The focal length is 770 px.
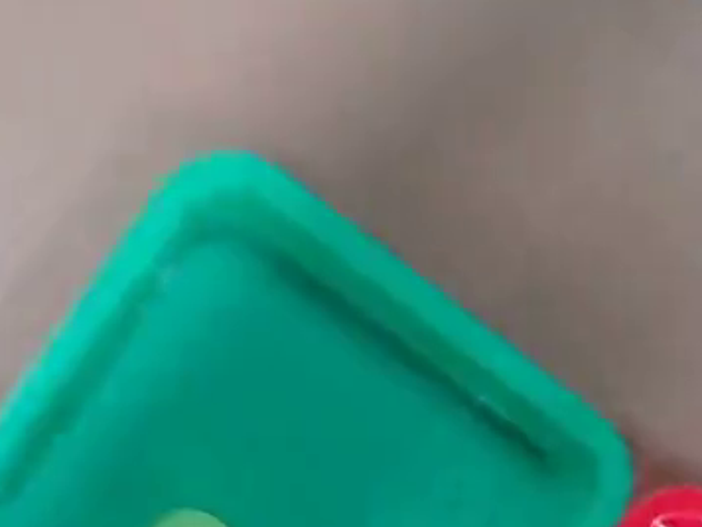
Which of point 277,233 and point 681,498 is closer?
point 277,233

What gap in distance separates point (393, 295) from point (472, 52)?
0.415 ft

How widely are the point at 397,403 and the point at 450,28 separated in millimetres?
179

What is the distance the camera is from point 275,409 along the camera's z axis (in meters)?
0.360

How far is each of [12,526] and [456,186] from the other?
26.6 cm

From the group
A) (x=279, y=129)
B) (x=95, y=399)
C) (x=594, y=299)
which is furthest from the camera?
(x=594, y=299)

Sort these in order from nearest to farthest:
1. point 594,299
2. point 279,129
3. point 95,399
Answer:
1. point 95,399
2. point 279,129
3. point 594,299

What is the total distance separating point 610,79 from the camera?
1.309 feet

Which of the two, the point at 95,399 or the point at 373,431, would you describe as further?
the point at 373,431

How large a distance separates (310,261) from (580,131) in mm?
149

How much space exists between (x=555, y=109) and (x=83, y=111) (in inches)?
8.77

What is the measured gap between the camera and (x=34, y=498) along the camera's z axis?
0.335 meters

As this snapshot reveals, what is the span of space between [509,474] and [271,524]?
4.78 inches

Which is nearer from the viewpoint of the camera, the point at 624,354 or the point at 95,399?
the point at 95,399

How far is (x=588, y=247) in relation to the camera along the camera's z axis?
397 mm

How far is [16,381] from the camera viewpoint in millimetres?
336

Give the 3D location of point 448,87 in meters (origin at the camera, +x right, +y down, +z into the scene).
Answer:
(0.044, -0.082, 0.381)

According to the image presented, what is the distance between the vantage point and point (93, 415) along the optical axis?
34.1 cm

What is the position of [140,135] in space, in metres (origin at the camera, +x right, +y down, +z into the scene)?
(-0.096, -0.059, 0.349)

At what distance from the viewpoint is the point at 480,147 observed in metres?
0.385

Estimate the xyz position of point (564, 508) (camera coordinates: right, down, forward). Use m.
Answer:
(0.101, 0.117, 0.370)

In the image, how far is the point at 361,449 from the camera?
369mm

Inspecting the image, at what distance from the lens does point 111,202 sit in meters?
0.346
